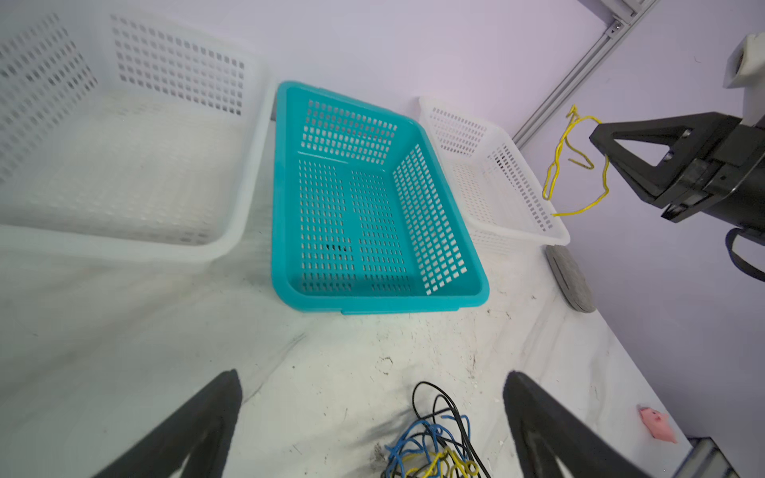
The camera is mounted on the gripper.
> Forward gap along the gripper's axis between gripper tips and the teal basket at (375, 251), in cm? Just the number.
31.6
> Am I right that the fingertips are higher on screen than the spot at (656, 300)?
no
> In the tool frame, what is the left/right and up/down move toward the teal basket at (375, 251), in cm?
right: 0.5; down: 12.8
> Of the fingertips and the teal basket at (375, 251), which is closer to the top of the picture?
the teal basket at (375, 251)
